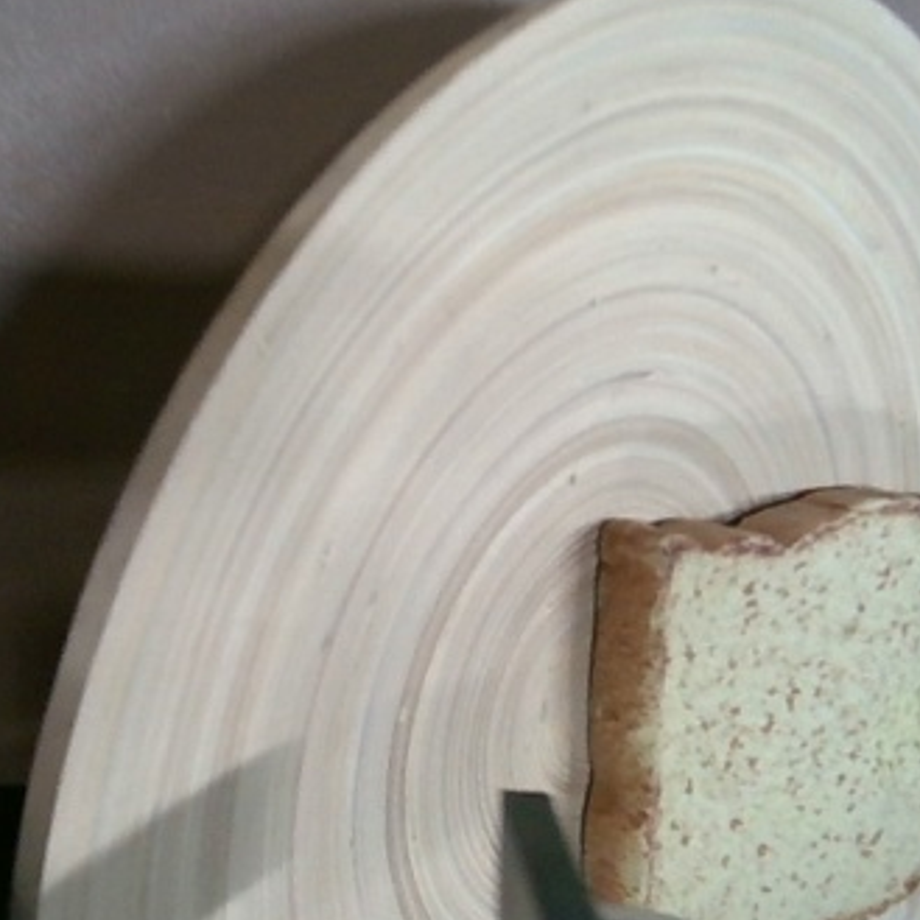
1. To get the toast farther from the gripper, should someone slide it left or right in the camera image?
right
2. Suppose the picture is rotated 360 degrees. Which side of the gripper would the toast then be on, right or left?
right
